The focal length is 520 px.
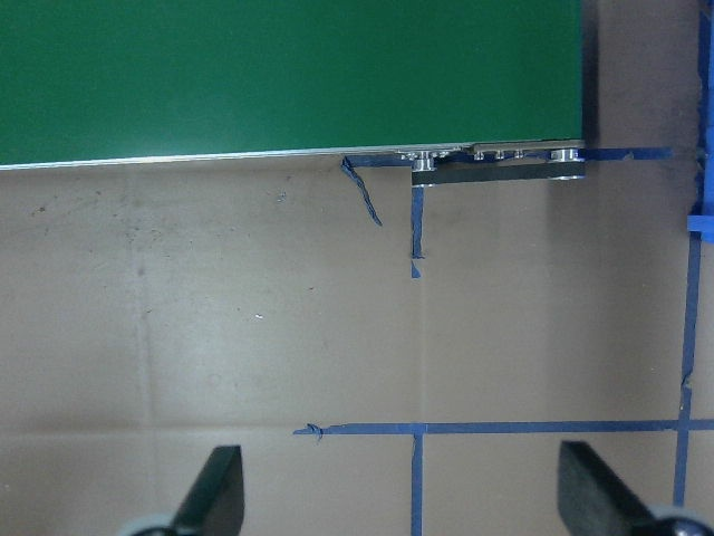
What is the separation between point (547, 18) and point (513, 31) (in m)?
0.025

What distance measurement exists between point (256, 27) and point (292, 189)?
13.2 cm

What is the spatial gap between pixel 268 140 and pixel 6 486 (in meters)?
0.420

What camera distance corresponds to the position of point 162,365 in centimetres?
47.1

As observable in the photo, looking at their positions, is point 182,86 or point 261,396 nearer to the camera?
point 182,86

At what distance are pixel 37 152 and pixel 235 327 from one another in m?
0.206

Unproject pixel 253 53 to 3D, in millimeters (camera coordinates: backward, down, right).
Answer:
(-370, -153, -75)

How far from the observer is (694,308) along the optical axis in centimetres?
45.2

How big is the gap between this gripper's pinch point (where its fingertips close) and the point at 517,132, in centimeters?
27.6

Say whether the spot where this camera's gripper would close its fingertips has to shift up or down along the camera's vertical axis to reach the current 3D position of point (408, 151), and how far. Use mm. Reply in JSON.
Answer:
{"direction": "up", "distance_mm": 143}

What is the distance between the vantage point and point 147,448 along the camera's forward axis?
0.481 metres

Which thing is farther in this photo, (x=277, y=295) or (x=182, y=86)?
(x=277, y=295)

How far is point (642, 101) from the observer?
432 mm

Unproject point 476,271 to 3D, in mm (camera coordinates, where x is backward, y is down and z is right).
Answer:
(-453, 3, 103)

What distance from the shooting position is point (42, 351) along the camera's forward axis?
0.472 metres

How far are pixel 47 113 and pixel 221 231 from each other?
15.5 cm

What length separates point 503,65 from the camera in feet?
1.200

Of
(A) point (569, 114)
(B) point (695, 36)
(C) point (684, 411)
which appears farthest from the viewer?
(C) point (684, 411)

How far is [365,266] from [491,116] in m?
0.163

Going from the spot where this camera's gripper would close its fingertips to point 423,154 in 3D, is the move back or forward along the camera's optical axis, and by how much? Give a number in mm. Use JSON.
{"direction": "forward", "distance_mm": 227}

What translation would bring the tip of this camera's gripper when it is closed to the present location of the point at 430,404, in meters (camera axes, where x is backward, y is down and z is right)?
(-0.308, 0.066, 0.052)

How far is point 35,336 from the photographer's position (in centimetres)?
47.1

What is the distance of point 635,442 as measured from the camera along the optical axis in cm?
46.7

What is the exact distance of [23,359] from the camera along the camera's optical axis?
18.64 inches

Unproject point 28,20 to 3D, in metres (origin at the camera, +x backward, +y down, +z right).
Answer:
(-0.374, -0.180, -0.240)

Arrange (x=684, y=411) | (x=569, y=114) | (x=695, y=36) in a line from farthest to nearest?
(x=684, y=411) → (x=695, y=36) → (x=569, y=114)

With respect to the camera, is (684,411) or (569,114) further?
(684,411)
